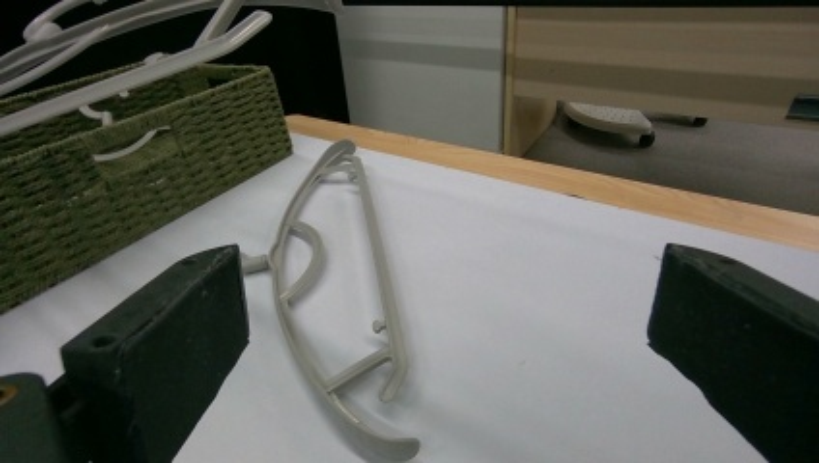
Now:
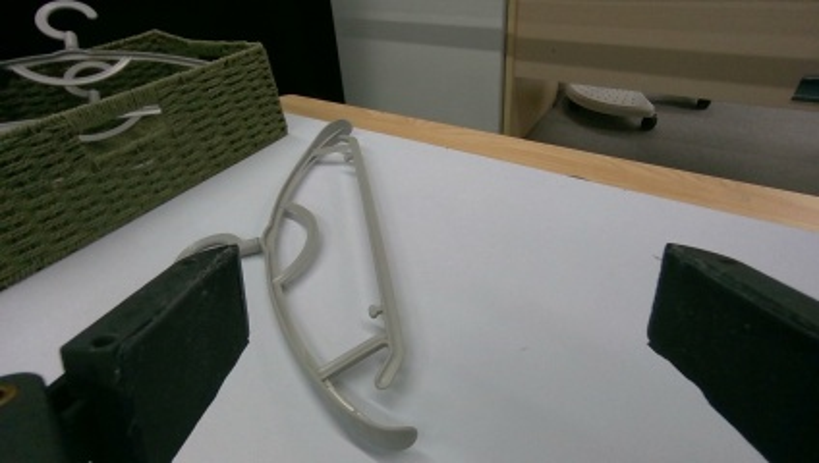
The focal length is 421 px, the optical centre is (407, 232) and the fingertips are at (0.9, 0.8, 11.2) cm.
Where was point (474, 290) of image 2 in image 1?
[474, 305]
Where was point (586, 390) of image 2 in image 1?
[585, 400]
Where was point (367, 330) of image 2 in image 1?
[372, 345]
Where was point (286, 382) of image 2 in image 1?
[293, 396]
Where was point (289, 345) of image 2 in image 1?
[296, 360]
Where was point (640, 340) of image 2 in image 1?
[638, 349]
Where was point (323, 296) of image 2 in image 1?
[328, 311]
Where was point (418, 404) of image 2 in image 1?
[420, 416]
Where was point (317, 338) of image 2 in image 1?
[323, 353]
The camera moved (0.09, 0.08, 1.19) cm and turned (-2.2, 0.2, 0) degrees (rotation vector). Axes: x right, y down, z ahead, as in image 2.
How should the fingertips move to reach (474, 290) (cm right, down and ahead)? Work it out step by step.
Same point in image 1: (474, 305)
Lens distortion: small
Corrected for the turn = (474, 305) rotated by (2.2, -0.2, 0) degrees = (472, 288)
Shift in x = 472 − 474 = -2 px, too small to triangulate
Depth by eye ≈ 32.0 cm
Right of the camera = (x − centre x) × depth ÷ focal length = (474 − 407) × 32.0 ÷ 421 = 5.1 cm
Down from the camera = (y − centre y) × depth ÷ focal length = (290 − 232) × 32.0 ÷ 421 = 4.4 cm
From the fingertips = (right, down, depth) − fingertips = (5.1, 4.4, 32.0) − (0.9, 0.8, 11.2) = (4.2, 3.6, 20.8) cm
Is that point where the fingertips would close? no
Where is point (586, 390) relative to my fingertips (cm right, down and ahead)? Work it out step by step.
Same point in image 1: (585, 400)
Lens distortion: small
Corrected for the turn = (585, 400) rotated by (2.2, -0.2, 0) degrees = (581, 381)
Shift in y = 381 − 390 = -9 px, too small to triangulate
Depth by eye ≈ 24.8 cm
Right of the camera = (x − centre x) × depth ÷ focal length = (586 − 407) × 24.8 ÷ 421 = 10.5 cm
Down from the camera = (y − centre y) × depth ÷ focal length = (390 − 232) × 24.8 ÷ 421 = 9.3 cm
From the fingertips = (right, down, depth) − fingertips = (10.5, 9.3, 24.8) − (0.9, 0.8, 11.2) = (9.6, 8.5, 13.6) cm
Is that point where the fingertips would close? no
